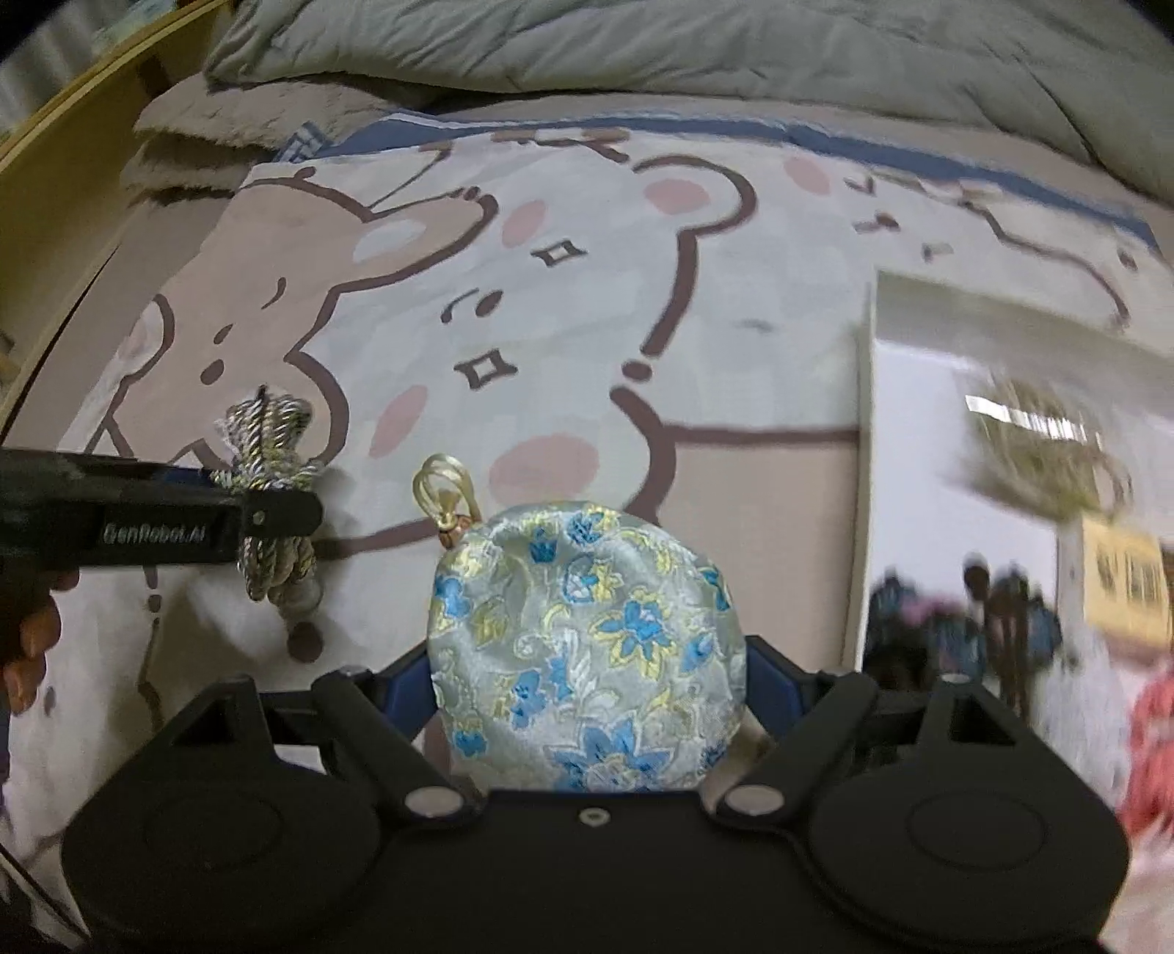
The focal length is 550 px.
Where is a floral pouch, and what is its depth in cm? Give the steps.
Position in the image: (588, 643)
Edges: (428, 623), (737, 623)
Size in the image = 737 - 428 = 309 px
Actual size ~ 7.1 cm
Distance = focal length * actual size / size in the image = 550 * 7.1 / 309 = 12.6 cm
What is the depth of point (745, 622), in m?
0.21
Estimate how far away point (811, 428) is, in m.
0.24
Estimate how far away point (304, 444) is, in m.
0.29
